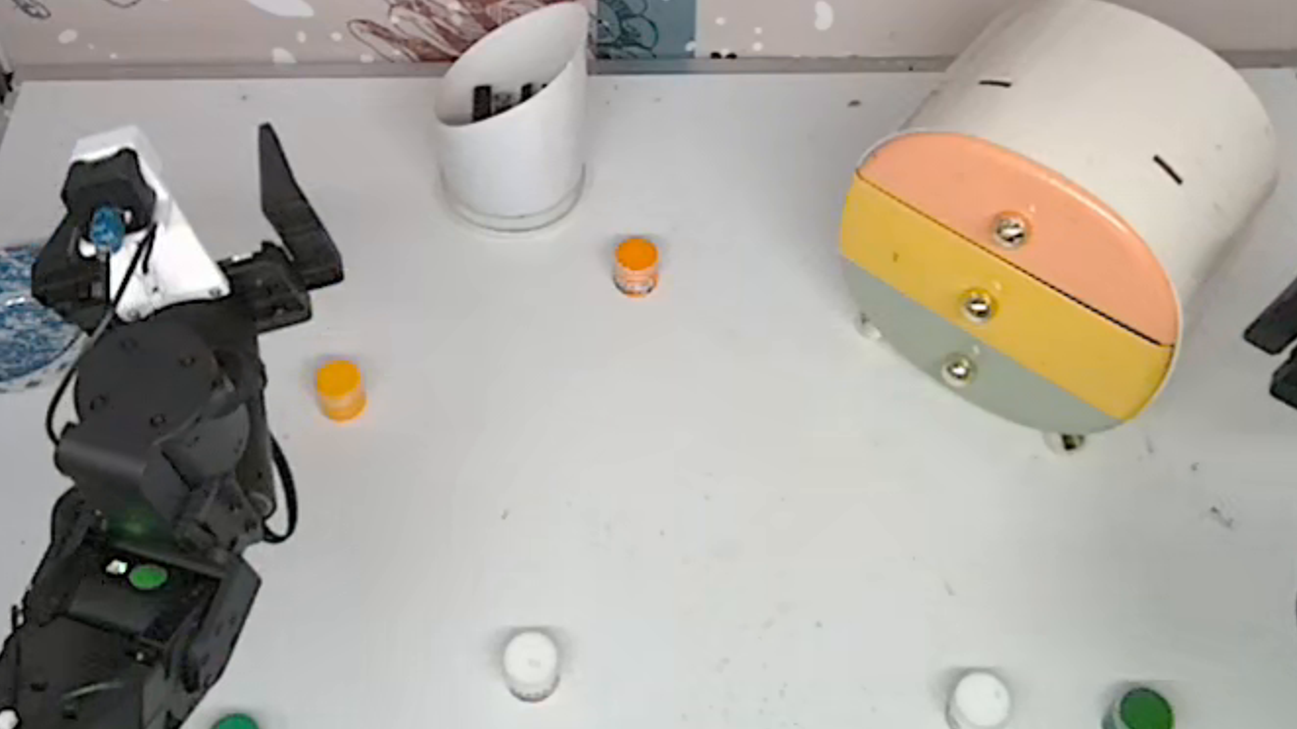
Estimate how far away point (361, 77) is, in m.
1.253
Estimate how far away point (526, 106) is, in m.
0.990
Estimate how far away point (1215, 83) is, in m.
0.896
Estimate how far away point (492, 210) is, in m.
1.095
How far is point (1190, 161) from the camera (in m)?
0.850
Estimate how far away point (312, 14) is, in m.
1.236
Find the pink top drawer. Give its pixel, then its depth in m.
(1037, 212), 0.852 m
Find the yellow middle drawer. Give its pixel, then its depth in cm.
(1119, 363), 85.6 cm
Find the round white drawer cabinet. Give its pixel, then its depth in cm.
(1033, 242), 85.0 cm
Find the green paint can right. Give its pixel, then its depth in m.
(1141, 724), 0.839 m
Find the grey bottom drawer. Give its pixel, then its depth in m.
(959, 357), 0.964 m
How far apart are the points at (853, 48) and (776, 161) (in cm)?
14.3
